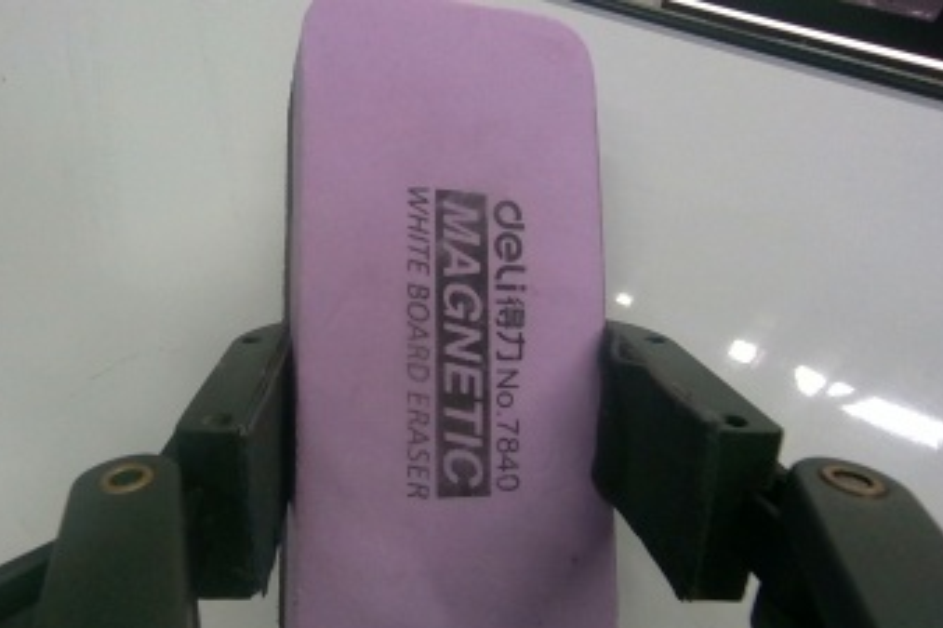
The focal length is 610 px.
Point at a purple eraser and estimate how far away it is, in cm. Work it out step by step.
Location: (453, 548)
Opposite edges: (294, 334), (598, 334)
Span in pixels = 598 − 294 = 304 px
Actual span ≈ 4.6 cm
Depth = focal length × actual span / span in pixels = 610 × 4.6 / 304 = 9.2 cm
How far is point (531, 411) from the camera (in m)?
0.091
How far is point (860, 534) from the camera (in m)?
0.056
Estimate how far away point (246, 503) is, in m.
0.069
